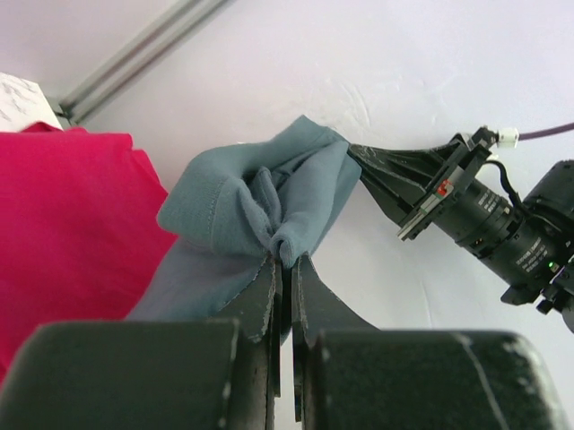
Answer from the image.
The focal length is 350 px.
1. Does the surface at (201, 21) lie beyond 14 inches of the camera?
Yes.
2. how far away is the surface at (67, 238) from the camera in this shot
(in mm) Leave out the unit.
248
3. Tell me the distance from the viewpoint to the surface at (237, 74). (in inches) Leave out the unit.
17.8
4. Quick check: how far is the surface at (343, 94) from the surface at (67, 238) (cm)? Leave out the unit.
33.0
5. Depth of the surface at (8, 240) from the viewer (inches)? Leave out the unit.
8.4
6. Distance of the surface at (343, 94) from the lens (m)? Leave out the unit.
0.427
